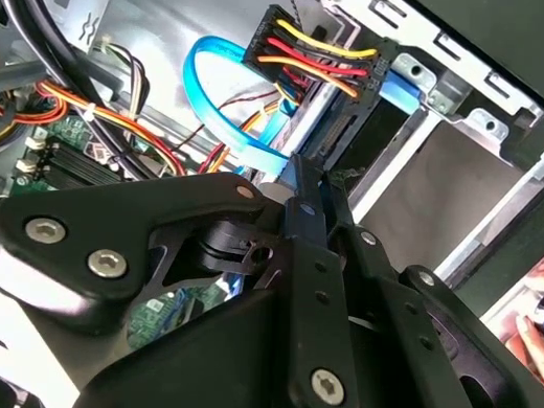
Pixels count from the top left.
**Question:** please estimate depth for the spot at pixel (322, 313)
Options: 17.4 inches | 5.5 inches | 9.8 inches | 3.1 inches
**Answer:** 3.1 inches

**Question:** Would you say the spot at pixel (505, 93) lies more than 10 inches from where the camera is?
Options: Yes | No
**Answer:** No

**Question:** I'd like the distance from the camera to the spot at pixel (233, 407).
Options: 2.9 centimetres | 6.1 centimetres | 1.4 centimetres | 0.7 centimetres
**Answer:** 6.1 centimetres

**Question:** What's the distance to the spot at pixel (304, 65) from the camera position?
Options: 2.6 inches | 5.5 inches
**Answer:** 5.5 inches

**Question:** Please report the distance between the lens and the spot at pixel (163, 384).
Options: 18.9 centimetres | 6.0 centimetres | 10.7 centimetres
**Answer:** 6.0 centimetres

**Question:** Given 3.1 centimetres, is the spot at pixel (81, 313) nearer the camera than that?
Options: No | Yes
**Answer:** No

